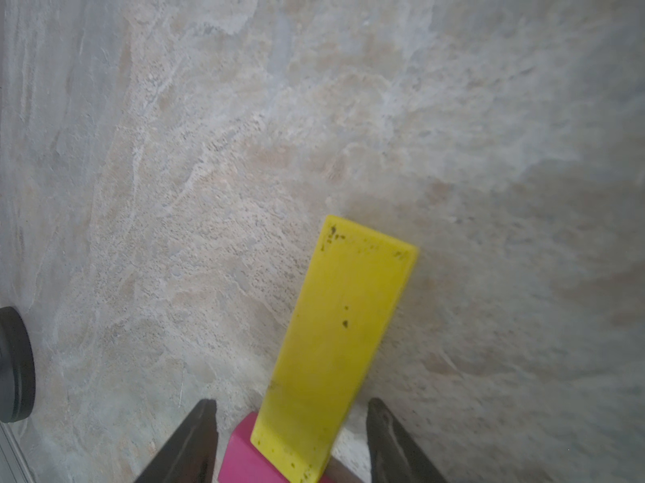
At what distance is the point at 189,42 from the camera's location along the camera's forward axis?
13.6cm

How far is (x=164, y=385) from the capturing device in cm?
14.9

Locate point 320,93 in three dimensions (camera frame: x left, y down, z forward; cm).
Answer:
(0.2, -5.2, 10.6)

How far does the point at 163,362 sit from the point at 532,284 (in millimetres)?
176

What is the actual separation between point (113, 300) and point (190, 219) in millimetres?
96

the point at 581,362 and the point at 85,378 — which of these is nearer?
the point at 581,362

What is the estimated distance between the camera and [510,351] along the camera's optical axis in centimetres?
8.3

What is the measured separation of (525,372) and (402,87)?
8.7cm

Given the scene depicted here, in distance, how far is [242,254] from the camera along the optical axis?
12.3 cm

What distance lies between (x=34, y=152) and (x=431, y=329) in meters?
0.344

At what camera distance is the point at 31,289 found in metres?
0.234

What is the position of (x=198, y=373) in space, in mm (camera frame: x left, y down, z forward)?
(67, 67, 136)

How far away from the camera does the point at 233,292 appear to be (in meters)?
0.126

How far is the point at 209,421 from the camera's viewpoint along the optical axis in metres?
0.083

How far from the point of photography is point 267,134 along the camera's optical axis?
117 mm

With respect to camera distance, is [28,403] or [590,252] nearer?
[590,252]

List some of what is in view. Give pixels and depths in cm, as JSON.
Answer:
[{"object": "yellow block", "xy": [348, 309], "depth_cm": 8.8}, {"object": "magenta block", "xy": [243, 455], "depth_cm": 10.6}]

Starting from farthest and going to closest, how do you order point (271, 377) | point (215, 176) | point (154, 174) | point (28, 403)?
point (28, 403), point (154, 174), point (215, 176), point (271, 377)
